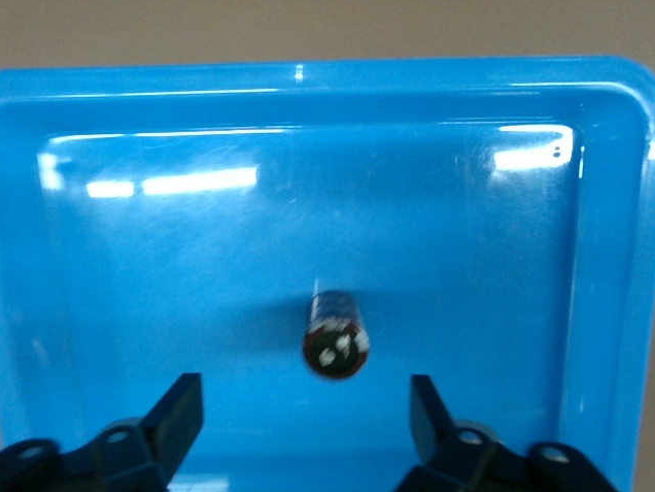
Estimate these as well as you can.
The surface at (x=242, y=348) lies at a distance from the surface at (x=154, y=165) of about 10.9 cm.
Relative to the camera, the surface at (x=242, y=348) sits at a depth of 22.6 cm.
The estimated depth of the surface at (x=154, y=165) from the camera is 20.7 cm.
The surface at (x=290, y=124) has a depth from the camera of 20.4 cm.
Along the camera's viewing axis, the surface at (x=221, y=314) is 22.2 cm out.
In this image, the depth of the surface at (x=483, y=415) is roughly 23.6 cm.
